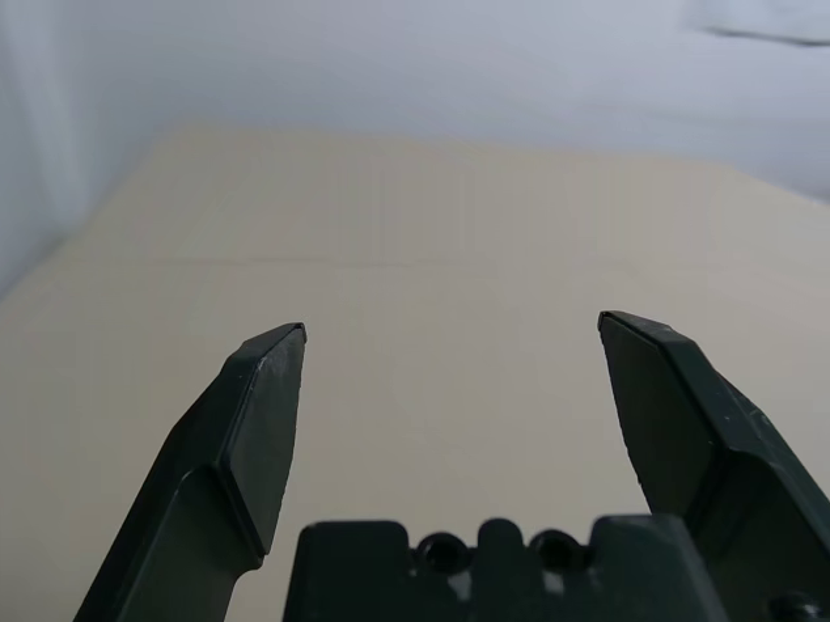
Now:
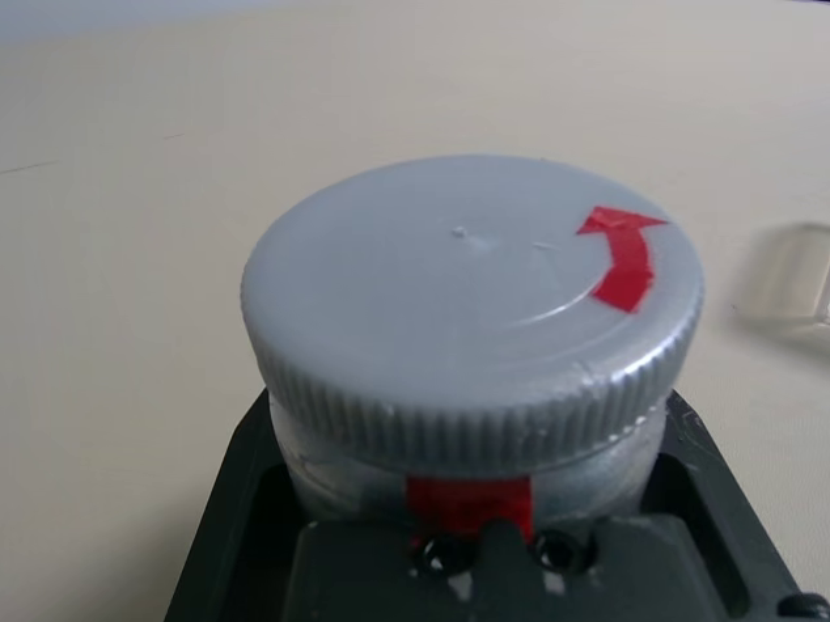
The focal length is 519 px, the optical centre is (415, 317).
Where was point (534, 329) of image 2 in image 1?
out of view
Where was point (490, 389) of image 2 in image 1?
out of view
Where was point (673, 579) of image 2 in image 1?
on the gripper
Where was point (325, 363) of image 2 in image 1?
out of view
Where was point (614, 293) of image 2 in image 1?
out of view
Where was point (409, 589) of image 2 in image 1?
on the gripper
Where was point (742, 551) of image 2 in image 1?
on the gripper
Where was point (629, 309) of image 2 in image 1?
out of view
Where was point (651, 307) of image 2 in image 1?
out of view
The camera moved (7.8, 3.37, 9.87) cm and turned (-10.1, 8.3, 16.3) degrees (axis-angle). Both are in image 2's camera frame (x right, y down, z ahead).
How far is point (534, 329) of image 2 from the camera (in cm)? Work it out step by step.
Match in image 1: out of view, so can't triangulate
Depth by eye ≈ 5.8 cm
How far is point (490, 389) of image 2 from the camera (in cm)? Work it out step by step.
Match in image 1: out of view, so can't triangulate
Depth by eye ≈ 5.5 cm
